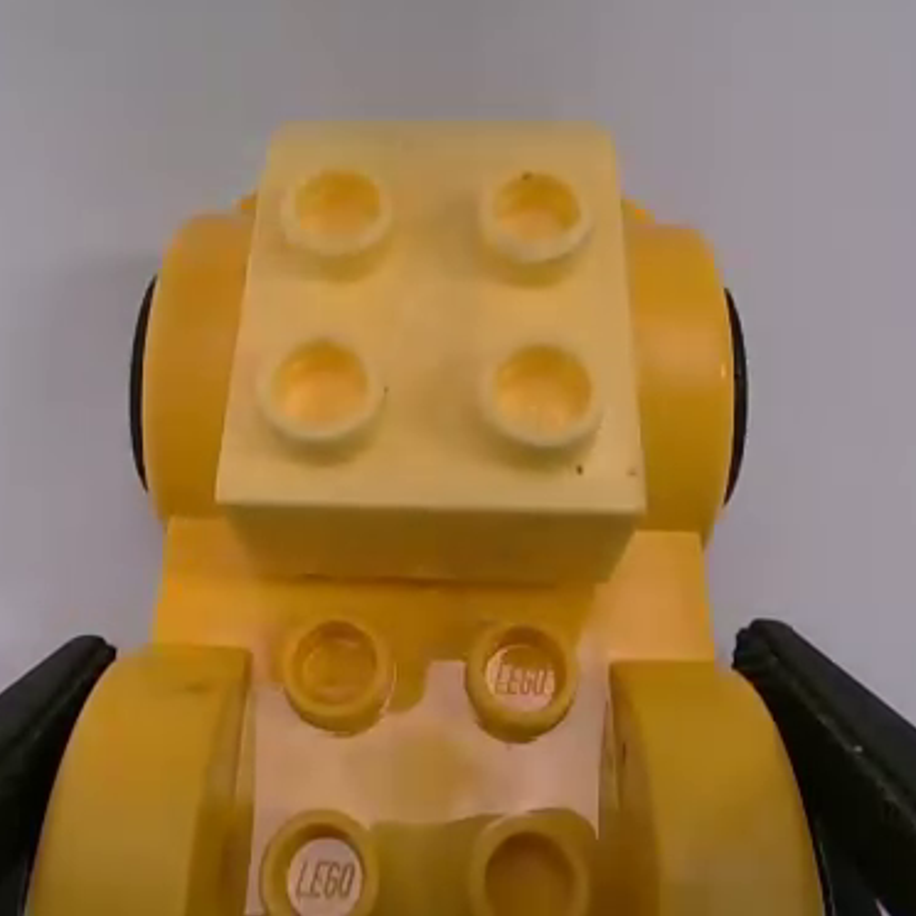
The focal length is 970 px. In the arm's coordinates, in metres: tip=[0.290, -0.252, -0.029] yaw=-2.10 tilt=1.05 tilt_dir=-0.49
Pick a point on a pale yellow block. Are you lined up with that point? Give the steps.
Pale yellow block: at (424, 301)
Spot straight below the gripper: (424, 685)
Offset right in the picture ≈ 0.002 m
Offset up in the picture ≈ 0.022 m
Picture right, in the arm's axes = (cos(yaw), sin(yaw)) = (cos(-2.10), sin(-2.10)) = (-0.505, -0.863)
Picture up, in the arm's axes = (-sin(yaw), cos(yaw)) = (0.863, -0.505)
Move = offset right × picture right + offset up × picture up = 0.002 × (-0.505, -0.863) + 0.022 × (0.863, -0.505) = (0.018, -0.013) m
Goal = tip + move = (0.290, -0.252) + (0.018, -0.013) = (0.308, -0.265) m
Length of the move = √(0.018² + (-0.013)²) = 0.022 m
Lined up (within 0.02 m)? 0.022 ≥ 0.02, so no
